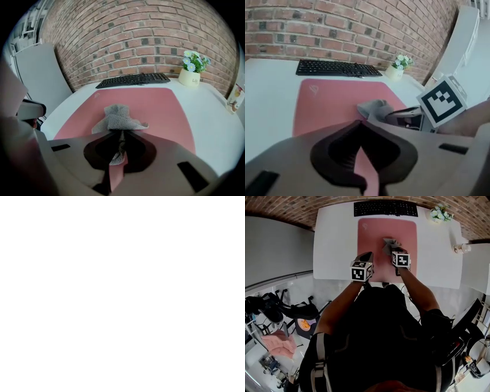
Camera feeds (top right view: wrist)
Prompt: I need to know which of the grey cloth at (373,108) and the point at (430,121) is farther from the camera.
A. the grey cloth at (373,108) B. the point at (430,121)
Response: A

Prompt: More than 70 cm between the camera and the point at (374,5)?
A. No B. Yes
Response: A

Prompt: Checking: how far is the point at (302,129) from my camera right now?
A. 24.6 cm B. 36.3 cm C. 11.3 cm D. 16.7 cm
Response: D

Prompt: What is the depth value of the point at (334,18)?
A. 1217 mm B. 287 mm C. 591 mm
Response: B

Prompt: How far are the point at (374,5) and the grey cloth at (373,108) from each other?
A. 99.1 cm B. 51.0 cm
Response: B

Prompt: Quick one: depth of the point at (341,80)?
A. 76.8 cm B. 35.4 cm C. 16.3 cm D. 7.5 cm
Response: B

